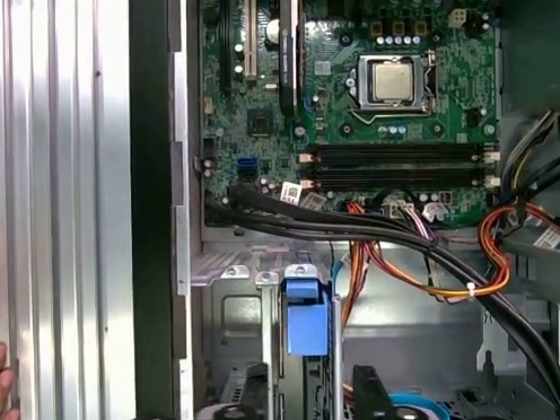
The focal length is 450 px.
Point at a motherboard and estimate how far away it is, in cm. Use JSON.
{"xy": [349, 43], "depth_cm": 36.6}
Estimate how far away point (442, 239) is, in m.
0.37
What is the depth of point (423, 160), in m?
0.36
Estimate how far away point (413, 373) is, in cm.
38.5
